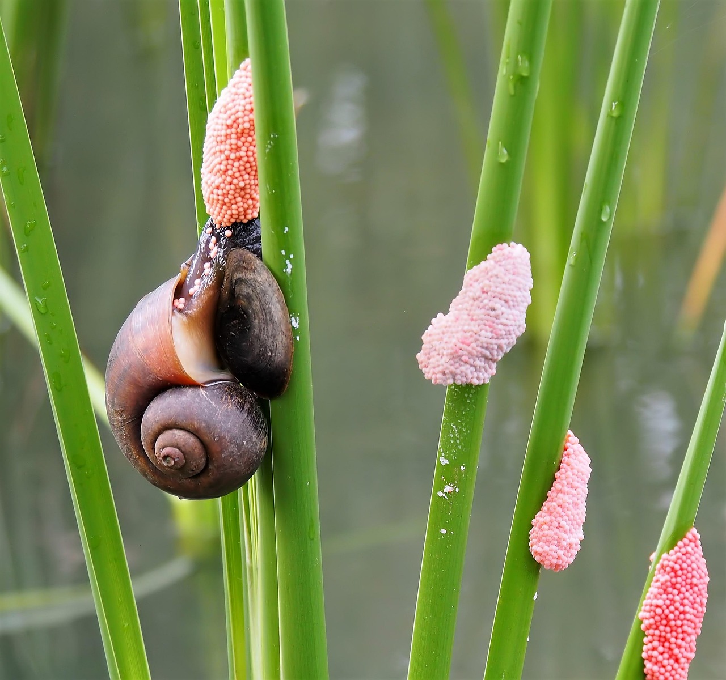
(1) What width must the gripper clear to close on the snail shell spiral? Tell me briefly.
Solution: The snail shell spiral: about 3.4 centimeters.
(2) Looking at this photo, what's the depth of the snail shell spiral? Answer in a sentence.
Solution: The snail shell spiral sits about 19.7 centimeters away.
